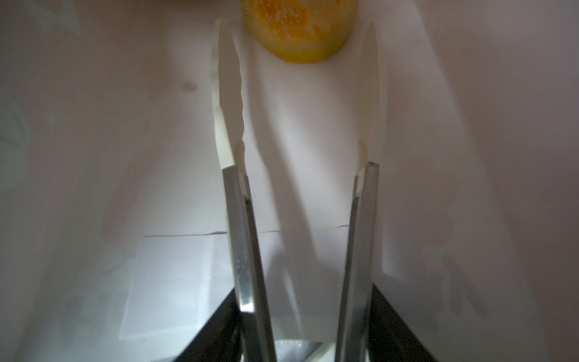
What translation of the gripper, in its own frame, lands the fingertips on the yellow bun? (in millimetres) Right by 2 millimeters; up by 107 millimeters; forward by 95 millimeters
